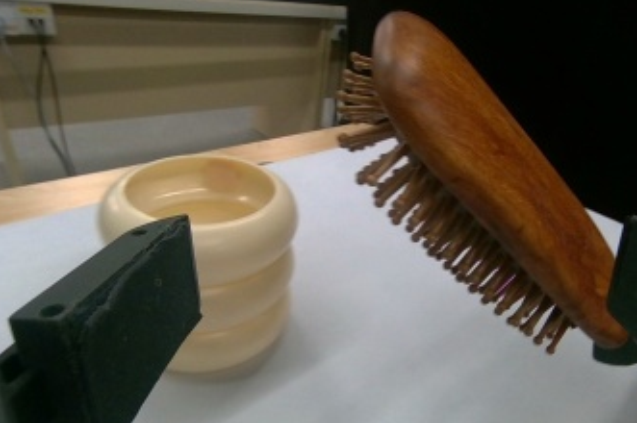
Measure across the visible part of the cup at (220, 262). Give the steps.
Actual size ≈ 12.8 cm
Edge pixels: (168, 158), (265, 350)
Size in the image = √((265 − 168)² + (350 − 158)²) = 215 px
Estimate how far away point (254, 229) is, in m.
0.208
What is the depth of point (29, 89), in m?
1.224
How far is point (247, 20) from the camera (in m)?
1.500
